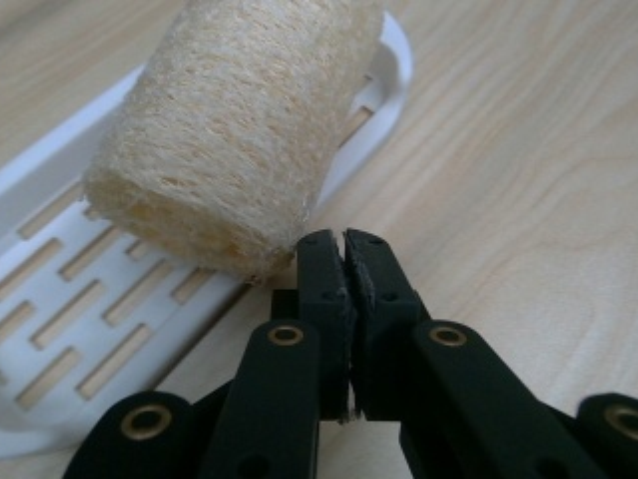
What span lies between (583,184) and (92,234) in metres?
0.152

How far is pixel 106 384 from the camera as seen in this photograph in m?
0.103

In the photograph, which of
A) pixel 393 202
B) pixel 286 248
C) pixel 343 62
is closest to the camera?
pixel 286 248

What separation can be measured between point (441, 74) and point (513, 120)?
0.029 meters

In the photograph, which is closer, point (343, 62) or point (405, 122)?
point (343, 62)

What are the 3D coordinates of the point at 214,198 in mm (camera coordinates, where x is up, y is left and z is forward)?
(8, 21, 87)

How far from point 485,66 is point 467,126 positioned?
29 millimetres

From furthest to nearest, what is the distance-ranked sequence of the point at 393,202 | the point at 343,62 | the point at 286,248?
1. the point at 393,202
2. the point at 343,62
3. the point at 286,248

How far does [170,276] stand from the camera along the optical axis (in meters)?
0.117

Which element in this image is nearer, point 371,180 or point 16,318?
point 16,318

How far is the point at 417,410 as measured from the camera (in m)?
0.071

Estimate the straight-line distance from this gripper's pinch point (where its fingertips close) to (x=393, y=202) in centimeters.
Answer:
3.3

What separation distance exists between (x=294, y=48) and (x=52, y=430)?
0.329 ft

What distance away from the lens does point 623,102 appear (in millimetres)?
158

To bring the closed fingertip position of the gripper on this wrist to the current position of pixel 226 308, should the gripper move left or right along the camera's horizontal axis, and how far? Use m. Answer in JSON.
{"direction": "left", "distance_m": 0.030}

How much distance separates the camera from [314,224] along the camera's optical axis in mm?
129

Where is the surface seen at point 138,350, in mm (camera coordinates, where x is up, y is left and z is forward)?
(-28, 46, 109)

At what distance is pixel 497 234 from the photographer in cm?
13.3

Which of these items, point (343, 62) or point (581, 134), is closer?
point (343, 62)

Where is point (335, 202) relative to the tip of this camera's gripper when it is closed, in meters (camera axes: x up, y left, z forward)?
(0.019, 0.000, 0.018)

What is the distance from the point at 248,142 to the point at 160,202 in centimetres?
2.2

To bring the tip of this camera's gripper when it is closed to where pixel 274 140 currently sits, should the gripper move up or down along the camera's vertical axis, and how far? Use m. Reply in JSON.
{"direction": "up", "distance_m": 0.029}

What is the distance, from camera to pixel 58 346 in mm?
107

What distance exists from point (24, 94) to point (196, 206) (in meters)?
0.098

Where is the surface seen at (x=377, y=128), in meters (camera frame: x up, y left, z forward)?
(0.035, -0.018, 0.137)

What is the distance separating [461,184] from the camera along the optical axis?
0.453 feet

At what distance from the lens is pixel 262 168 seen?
93 millimetres
